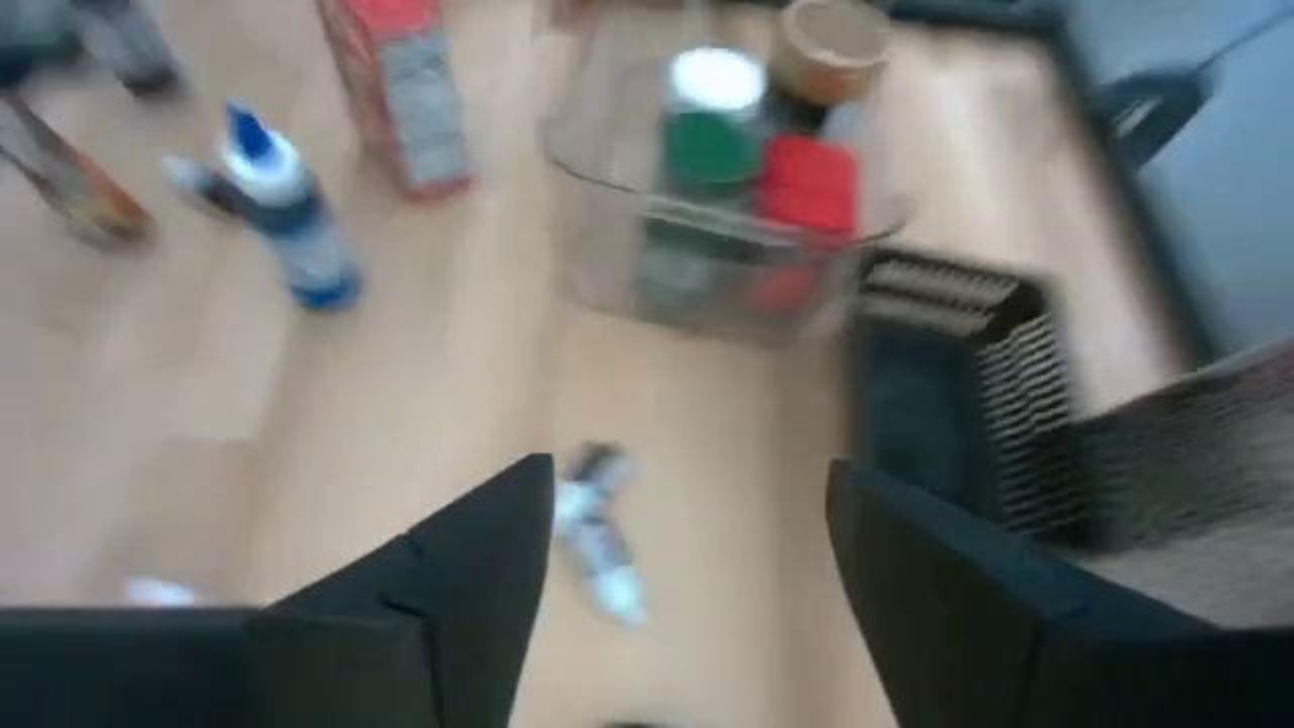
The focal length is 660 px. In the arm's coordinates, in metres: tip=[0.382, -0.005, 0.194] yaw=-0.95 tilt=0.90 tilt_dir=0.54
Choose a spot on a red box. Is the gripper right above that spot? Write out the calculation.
Red box: at (389, 43)
Spot straight below the gripper: (619, 652)
Offset right in the picture: about -0.121 m
Offset up in the picture: about 0.247 m
Picture right, in the arm's axes = (cos(yaw), sin(yaw)) = (cos(-0.95), sin(-0.95)) = (0.582, -0.813)
Picture up, in the arm's axes = (-sin(yaw), cos(yaw)) = (0.813, 0.582)
Move = offset right * picture right + offset up * picture up = -0.121 * (0.582, -0.813) + 0.247 * (0.813, 0.582) = (0.130, 0.242) m
Goal = tip + move = (0.382, -0.005) + (0.130, 0.242) = (0.512, 0.237) m
Length of the move = sqrt(0.130^2 + 0.242^2) = 0.275 m
Lined up (within 0.02 m)? 0.275 >= 0.02, so no
